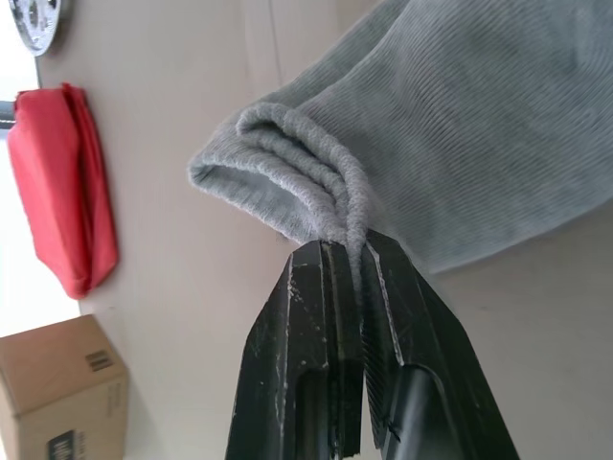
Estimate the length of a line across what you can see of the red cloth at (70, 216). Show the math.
Actual size ≈ 20.9 cm
Opposite edges: (39, 89), (89, 291)
Size in pixels = sqrt((89 - 39)^2 + (291 - 89)^2) = 208 px
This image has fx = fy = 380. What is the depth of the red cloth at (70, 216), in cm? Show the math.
Distance from the camera = focal length * actual size / size in pixels = 380 * 20.9 / 208 = 38.2 cm
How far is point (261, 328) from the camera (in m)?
0.07
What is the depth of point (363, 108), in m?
0.12
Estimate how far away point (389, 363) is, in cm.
6.0
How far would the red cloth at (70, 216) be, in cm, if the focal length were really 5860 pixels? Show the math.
Distance from the camera = focal length * actual size / size in pixels = 5860 * 20.9 / 208 = 588.8 cm
